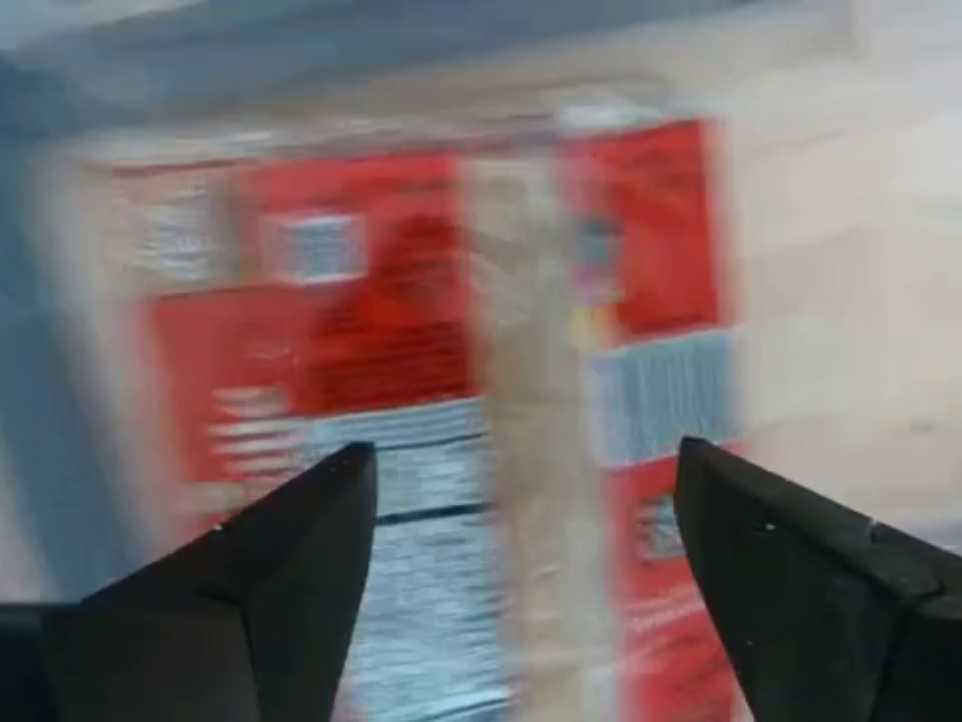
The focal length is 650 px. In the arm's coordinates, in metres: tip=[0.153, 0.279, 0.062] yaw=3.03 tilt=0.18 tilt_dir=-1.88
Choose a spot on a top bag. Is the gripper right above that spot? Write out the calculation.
Top bag: pixel (427, 362)
Going straight down, the gripper lands at: (501, 398)
Gap right in the picture ≈ -0.019 m
Gap up in the picture ≈ 0.009 m
Picture right, in the arm's axes = (cos(yaw), sin(yaw)) = (cos(3.03), sin(3.03)) = (-0.994, 0.111)
Picture up, in the arm's axes = (-sin(yaw), cos(yaw)) = (-0.111, -0.994)
Move = gap right * picture right + gap up * picture up = -0.019 * (-0.994, 0.111) + 0.009 * (-0.111, -0.994) = (0.018, -0.011) m
Goal = tip + move = (0.153, 0.279) + (0.018, -0.011) = (0.171, 0.268) m
Distance to move = sqrt(0.018^2 + (-0.011)^2) = 0.021 m
Lined up (within 0.02 m)? 0.021 >= 0.02, so no
